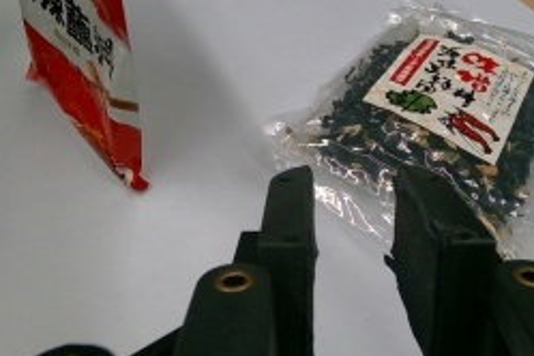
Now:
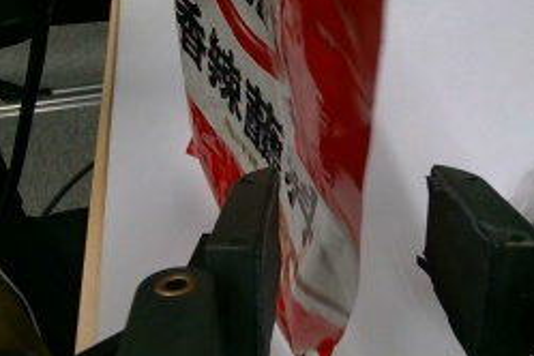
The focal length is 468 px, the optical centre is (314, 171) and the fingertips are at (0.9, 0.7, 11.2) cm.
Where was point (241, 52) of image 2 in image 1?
out of view
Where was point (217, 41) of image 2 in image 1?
out of view
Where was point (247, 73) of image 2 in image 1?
out of view
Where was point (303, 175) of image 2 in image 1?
[104, 33]
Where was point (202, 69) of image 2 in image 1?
out of view
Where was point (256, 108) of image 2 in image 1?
[72, 12]
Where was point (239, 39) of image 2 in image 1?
out of view
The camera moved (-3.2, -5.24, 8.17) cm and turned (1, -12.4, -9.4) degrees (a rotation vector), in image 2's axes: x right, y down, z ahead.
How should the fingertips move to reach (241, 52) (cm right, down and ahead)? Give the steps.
In image 1: out of view, so can't triangulate
Depth by eye ≈ 14.9 cm
Right of the camera = (x - centre x) · depth / focal length = (241 - 314) · 14.9 / 468 = -2.3 cm
Down from the camera = (y - centre y) · depth / focal length = (52 - 171) · 14.9 / 468 = -3.8 cm
Offset = (right, down, depth) - fingertips = (-2.3, -3.8, 14.9) - (0.9, 0.7, 11.2) = (-3.2, -4.5, 3.7) cm
If I closed now, would that point be between the fingertips? no
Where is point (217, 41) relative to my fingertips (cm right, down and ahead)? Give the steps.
In image 1: out of view, so can't triangulate
Depth by eye ≈ 16.0 cm
Right of the camera = (x - centre x) · depth / focal length = (217 - 314) · 16.0 / 468 = -3.3 cm
Down from the camera = (y - centre y) · depth / focal length = (41 - 171) · 16.0 / 468 = -4.4 cm
Offset = (right, down, depth) - fingertips = (-3.3, -4.4, 16.0) - (0.9, 0.7, 11.2) = (-4.2, -5.1, 4.8) cm
If I closed now, would that point be between the fingertips? no
